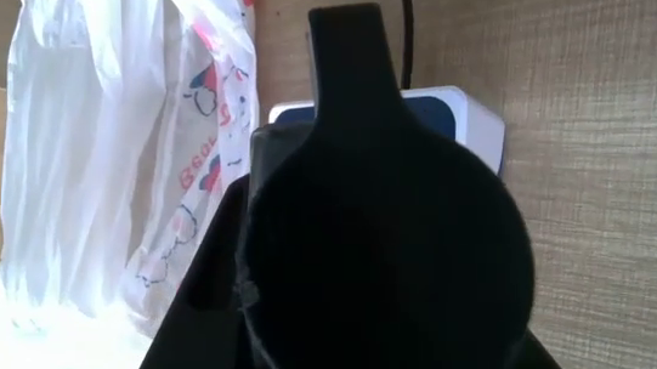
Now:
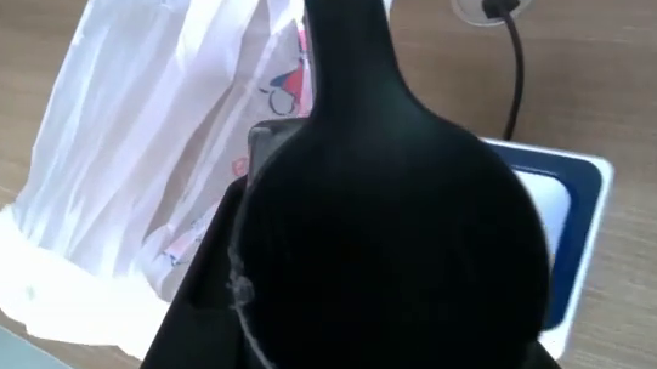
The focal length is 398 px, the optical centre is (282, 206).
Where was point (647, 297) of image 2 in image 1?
[625, 250]
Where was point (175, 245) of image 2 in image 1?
[146, 267]
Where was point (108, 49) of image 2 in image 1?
[36, 105]
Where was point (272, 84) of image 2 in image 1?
[192, 86]
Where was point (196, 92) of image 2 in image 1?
[134, 115]
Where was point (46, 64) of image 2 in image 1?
hidden
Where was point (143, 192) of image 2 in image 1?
[115, 221]
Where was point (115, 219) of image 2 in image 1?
[98, 250]
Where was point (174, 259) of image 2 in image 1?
[146, 280]
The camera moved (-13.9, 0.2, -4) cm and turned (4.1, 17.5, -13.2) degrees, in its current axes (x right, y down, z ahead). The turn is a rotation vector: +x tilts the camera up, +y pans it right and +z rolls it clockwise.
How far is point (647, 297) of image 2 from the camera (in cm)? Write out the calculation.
Match in image 1: (625, 250)
Lens distortion: small
Corrected for the turn = (625, 250) rotated by (-4.1, -17.5, 13.2) degrees = (439, 322)
Shift in x = 439 - 647 = -208 px
Pixels from centre = 439 - 282 = 157 px
Depth = (focal length * move right - pixels from centre * move ahead) / shift = (398 * (-13.9) - 157 * (-4)) / (-208) = (-5532.2 - (-628)) / (-208) = -4904.2 / (-208) = 23.6 cm
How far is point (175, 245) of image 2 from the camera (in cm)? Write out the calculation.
Match in image 1: (146, 267)
Lens distortion: small
Corrected for the turn = (146, 267) rotated by (-4.1, -17.5, 13.2) degrees = (-30, 255)
Shift in x = -30 - 175 = -205 px
Pixels from centre = -30 - 282 = -312 px
Depth = (focal length * move right - pixels from centre * move ahead) / shift = (398 * (-13.9) - (-312) * (-4)) / (-205) = (-5532.2 - 1248) / (-205) = -6780.2 / (-205) = 33.1 cm
